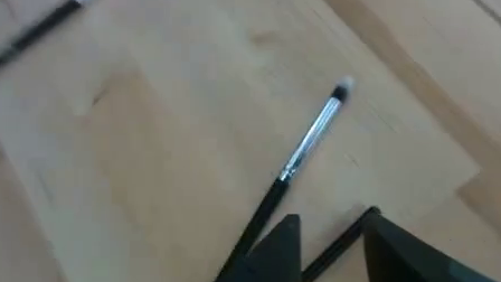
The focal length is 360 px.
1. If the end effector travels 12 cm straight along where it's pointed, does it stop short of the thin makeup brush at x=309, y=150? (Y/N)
N
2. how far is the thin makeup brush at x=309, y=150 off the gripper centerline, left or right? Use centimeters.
left 0.9 cm
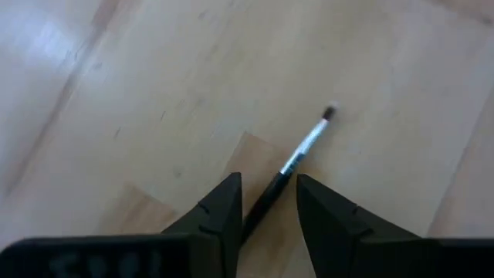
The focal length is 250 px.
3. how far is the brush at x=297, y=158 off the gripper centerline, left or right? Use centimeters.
right 1.1 cm
